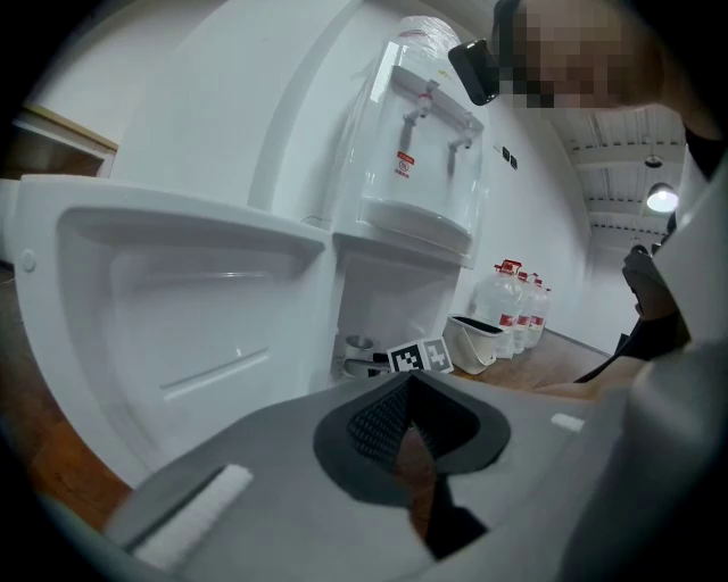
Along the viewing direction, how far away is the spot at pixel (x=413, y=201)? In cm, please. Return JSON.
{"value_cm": 28.2}
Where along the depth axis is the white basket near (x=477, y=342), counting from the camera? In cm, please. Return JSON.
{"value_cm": 61.2}
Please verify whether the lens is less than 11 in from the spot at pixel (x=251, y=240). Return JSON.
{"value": true}
